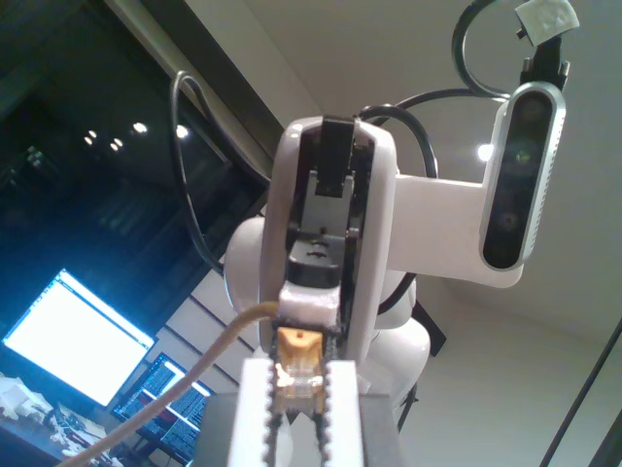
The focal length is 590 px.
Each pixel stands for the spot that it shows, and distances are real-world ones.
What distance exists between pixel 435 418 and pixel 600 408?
0.66m

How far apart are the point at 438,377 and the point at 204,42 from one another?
5.741ft

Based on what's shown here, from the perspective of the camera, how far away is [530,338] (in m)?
2.61

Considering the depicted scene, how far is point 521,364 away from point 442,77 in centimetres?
135.1

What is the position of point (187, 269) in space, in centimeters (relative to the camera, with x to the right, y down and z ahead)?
(-51.3, 13.1, 243.0)

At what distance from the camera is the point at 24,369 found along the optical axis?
168.4cm

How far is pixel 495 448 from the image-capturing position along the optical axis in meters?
2.33

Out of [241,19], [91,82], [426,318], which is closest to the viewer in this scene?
[241,19]

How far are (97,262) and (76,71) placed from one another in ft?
2.38

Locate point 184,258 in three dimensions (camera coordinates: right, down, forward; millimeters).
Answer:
(-530, 84, 2458)

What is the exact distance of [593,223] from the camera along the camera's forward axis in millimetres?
1931

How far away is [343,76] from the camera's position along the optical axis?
210.0cm

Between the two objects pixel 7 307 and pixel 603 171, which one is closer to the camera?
pixel 603 171

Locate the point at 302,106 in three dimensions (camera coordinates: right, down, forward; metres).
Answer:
(-0.037, -0.508, 2.295)

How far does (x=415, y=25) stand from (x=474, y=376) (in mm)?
1574

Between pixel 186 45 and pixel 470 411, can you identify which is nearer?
pixel 186 45

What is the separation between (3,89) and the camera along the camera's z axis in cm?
212.1

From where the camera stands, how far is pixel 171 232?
2.48 m

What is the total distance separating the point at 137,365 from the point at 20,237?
75.3cm

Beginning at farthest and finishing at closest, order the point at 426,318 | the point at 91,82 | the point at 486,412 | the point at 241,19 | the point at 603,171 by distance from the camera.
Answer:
the point at 426,318, the point at 486,412, the point at 91,82, the point at 241,19, the point at 603,171

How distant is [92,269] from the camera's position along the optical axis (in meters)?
2.31

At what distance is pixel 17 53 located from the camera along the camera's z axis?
2103 mm
